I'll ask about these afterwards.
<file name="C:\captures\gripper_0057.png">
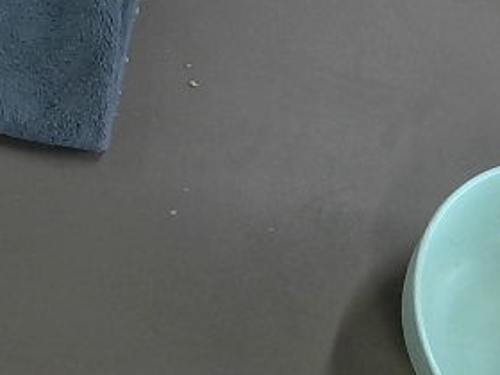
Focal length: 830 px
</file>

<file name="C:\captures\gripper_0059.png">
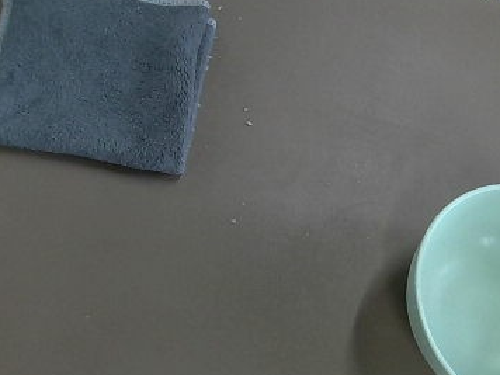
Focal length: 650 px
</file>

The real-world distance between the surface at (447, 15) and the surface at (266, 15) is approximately 13.9 centimeters.
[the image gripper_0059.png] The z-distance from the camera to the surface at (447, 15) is 48.4 centimeters.
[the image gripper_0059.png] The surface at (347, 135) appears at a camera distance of 43.2 centimeters.
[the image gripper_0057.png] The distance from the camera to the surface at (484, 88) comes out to 44.5 centimeters.
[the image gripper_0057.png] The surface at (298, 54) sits 42.8 centimeters from the camera.
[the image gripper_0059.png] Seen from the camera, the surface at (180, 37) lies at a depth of 41.9 centimeters.
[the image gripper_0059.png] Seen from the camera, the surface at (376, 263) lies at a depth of 40.1 centimeters.
